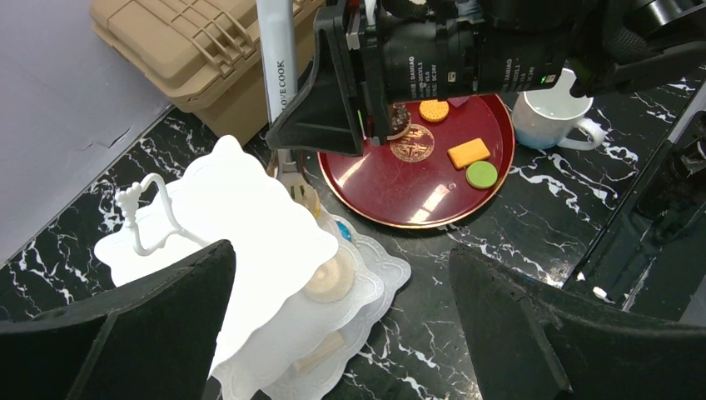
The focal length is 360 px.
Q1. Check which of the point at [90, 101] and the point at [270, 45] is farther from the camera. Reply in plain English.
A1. Between the point at [90, 101] and the point at [270, 45], the object deeper in the scene is the point at [90, 101].

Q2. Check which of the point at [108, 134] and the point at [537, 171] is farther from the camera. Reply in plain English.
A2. Between the point at [108, 134] and the point at [537, 171], the object deeper in the scene is the point at [108, 134].

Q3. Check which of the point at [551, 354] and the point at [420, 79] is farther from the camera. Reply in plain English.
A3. Between the point at [551, 354] and the point at [420, 79], the object deeper in the scene is the point at [420, 79].

